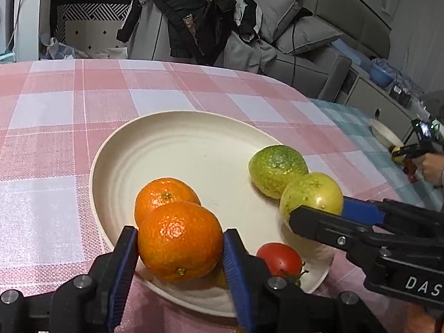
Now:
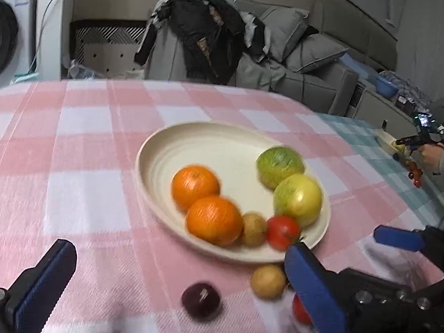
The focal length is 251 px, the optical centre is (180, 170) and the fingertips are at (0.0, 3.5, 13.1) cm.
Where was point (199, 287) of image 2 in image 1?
out of view
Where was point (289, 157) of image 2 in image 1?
[291, 158]
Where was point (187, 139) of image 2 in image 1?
[162, 134]
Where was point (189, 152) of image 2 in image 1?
[165, 151]
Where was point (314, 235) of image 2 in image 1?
[316, 276]
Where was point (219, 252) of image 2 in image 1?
[194, 307]
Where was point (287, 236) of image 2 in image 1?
[284, 272]
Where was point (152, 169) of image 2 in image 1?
[115, 177]
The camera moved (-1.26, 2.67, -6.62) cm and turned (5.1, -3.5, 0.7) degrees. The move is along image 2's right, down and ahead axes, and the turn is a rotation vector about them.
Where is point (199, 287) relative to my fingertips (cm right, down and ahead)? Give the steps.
Match in image 1: out of view, so can't triangulate
Depth by eye ≈ 17.2 cm
Right of the camera ≈ 1.4 cm
Down from the camera ≈ 8.7 cm
Offset = (right, down, depth) − fingertips = (1.4, 8.7, 17.2) − (0.0, 3.5, 13.1) = (1.4, 5.2, 4.1) cm
Between the fingers? no
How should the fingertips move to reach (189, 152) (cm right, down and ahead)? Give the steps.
Match in image 1: (165, 151)
Lens distortion: small
Corrected for the turn = (165, 151) rotated by (-5.1, 3.5, -0.7) degrees = (180, 173)
Disparity in y = 173 − 152 = 21 px
Pixels from centre = 173 − 170 = 3 px
Depth = (focal length × move down − pixels from centre × move ahead) ÷ disparity = (251 × 2.67 − 3 × (-6.62)) ÷ 21 = (670.17 − (-19.86)) ÷ 21 = 690.03 ÷ 21 = 32.9 cm
Right of the camera = (x − centre x) × depth ÷ focal length = (189 − 180) × 32.9 ÷ 251 = 1.2 cm
Down from the camera = (y − centre y) × depth ÷ focal length = (152 − 170) × 32.9 ÷ 251 = -2.4 cm
Offset = (right, down, depth) − fingertips = (1.2, -2.4, 32.9) − (0.0, 3.5, 13.1) = (1.2, -5.9, 19.8) cm
Between the fingers? no
